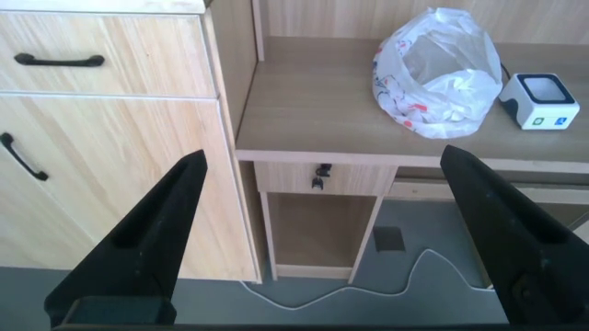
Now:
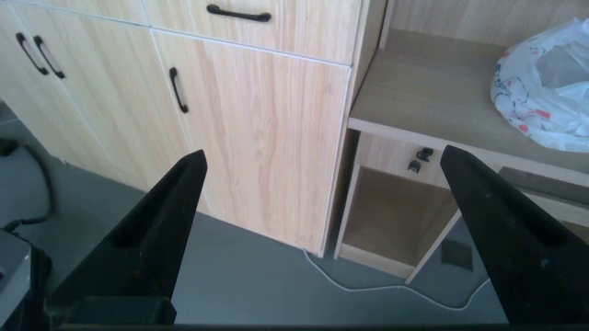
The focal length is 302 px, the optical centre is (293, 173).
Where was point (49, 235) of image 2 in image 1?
out of view
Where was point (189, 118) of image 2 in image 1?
[53, 183]
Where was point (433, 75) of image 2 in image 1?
[318, 82]
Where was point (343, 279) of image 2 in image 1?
[287, 298]
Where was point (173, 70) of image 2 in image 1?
[6, 136]
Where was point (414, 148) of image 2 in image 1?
[312, 166]
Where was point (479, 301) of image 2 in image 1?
[416, 279]
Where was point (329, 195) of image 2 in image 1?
[245, 227]
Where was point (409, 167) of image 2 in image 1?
[313, 185]
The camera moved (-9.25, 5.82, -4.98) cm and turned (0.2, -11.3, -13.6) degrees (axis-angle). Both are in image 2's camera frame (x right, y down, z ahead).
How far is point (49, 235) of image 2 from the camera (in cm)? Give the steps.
Match in image 1: out of view, so can't triangulate
Estimated depth ≈ 110.4 cm
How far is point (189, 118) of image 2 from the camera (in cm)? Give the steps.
Match in image 1: (53, 183)
Lens distortion: small
With the camera's turn undone = (53, 183) rotated by (-0.2, 11.3, 13.6) degrees = (141, 139)
Parallax in x = 141 − 189 = -48 px
Pixels from centre = 141 − 293 = -152 px
Depth = (focal length × move right − pixels from centre × move ahead) ÷ parallax = (302 × (-9.25) − (-152) × (-4.98)) ÷ (-48) = (-2793.5 − 756.96) ÷ (-48) = -3550.46 ÷ (-48) = 74.0 cm
